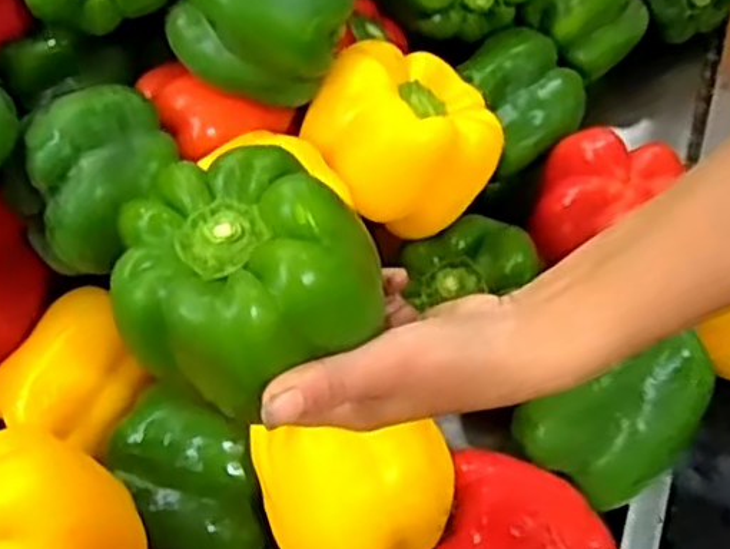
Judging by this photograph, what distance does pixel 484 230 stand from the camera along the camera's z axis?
523 mm

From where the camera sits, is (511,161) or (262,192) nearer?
(262,192)

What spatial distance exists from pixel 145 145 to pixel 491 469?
0.24m

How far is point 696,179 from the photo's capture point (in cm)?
38.2

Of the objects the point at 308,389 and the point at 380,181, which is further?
the point at 380,181

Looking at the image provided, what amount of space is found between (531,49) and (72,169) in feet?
0.95

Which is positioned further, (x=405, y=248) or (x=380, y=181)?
(x=405, y=248)

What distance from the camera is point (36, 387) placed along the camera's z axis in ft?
1.58

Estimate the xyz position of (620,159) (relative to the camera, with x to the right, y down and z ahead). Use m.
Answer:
(0.151, -0.068, 0.551)

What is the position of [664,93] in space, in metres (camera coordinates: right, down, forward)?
(0.220, -0.133, 0.686)

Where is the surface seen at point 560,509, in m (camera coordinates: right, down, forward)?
(0.096, 0.116, 0.461)

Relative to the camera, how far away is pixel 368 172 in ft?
1.57

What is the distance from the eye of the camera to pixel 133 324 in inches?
13.28

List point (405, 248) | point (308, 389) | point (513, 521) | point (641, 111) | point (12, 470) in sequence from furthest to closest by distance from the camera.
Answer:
point (641, 111), point (405, 248), point (513, 521), point (12, 470), point (308, 389)

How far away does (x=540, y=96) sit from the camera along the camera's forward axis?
22.35 inches

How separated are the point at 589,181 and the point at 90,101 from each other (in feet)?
0.94

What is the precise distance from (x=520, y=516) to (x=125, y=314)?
0.731 ft

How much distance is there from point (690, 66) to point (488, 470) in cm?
36.5

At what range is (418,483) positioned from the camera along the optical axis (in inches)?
16.64

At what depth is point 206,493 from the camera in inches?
18.11

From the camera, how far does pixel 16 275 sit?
1.617ft

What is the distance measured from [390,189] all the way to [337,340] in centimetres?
15.7

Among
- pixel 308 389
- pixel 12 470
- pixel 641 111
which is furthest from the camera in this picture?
pixel 641 111
